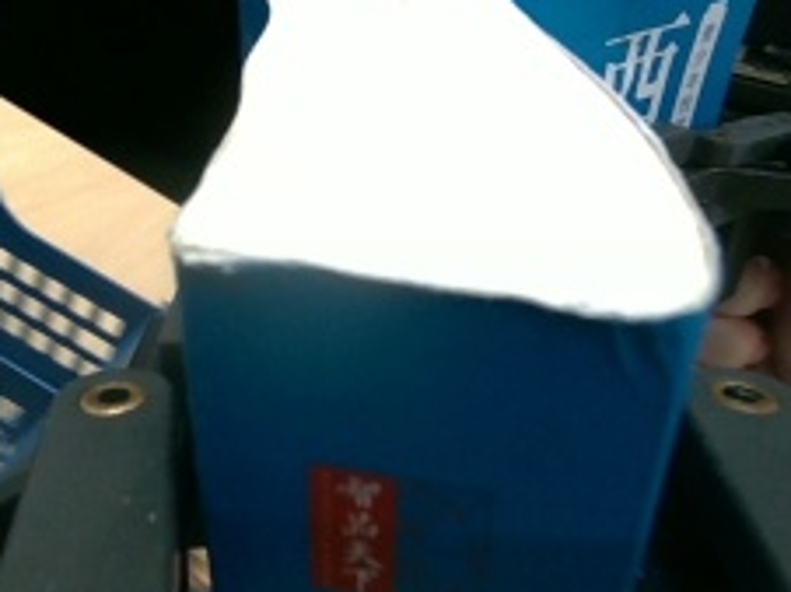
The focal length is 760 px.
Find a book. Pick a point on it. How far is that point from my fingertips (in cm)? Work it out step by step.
Where the fingertips would meet: at (377, 274), depth: about 11.4 cm
Book: at (428, 383), depth: about 6.2 cm
Ahead = object depth - fingertip depth = 6.2 - 11.4 = -5.2 cm
Right of the fingertips: about 0.0 cm
Down from the fingertips: about 0.5 cm
Distance = sqrt(ahead^2 + right^2 + down^2) = sqrt((-5.2)^2 + 0.0^2 + 0.5^2) = 5.2 cm
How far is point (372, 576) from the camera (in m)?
0.07
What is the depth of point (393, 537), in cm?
7.0
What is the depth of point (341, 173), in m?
0.07
